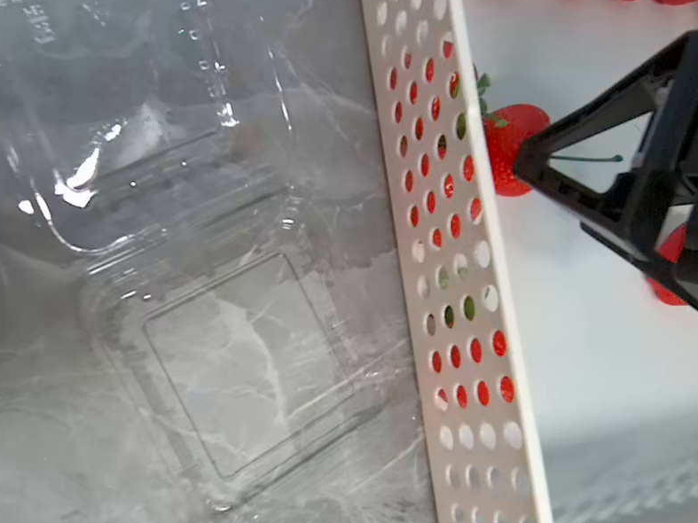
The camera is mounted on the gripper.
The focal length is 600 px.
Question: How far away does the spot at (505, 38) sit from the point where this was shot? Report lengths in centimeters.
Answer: 33.4

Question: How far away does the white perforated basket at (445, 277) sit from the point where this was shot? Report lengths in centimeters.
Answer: 24.0

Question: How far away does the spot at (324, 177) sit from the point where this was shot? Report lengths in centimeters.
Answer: 27.3

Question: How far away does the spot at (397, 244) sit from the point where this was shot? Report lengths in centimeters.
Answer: 27.8

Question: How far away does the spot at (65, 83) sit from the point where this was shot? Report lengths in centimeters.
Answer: 24.2

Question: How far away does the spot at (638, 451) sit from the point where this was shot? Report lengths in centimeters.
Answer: 29.6

